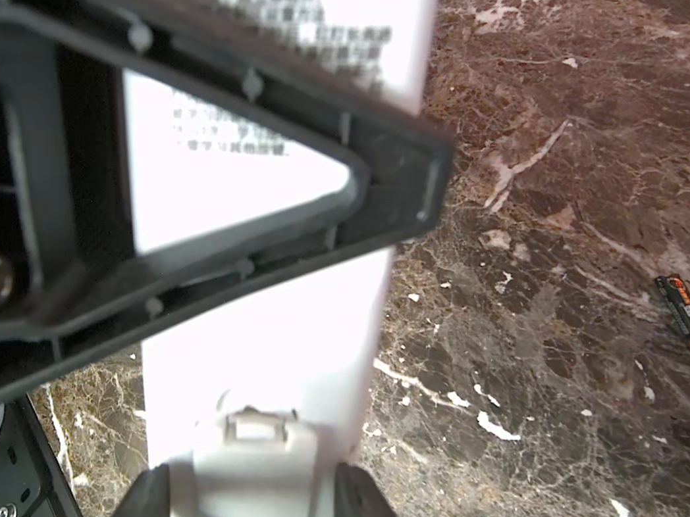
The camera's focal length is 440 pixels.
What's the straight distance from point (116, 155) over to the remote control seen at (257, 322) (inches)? About 1.5 inches
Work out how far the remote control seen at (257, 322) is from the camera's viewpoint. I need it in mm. About 82 millimetres
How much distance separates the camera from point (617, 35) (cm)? About 32.1 centimetres
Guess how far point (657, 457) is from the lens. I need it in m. About 0.255 metres
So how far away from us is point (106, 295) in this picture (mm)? About 64 millimetres
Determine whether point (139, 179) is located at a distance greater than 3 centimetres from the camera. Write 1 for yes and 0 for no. 1
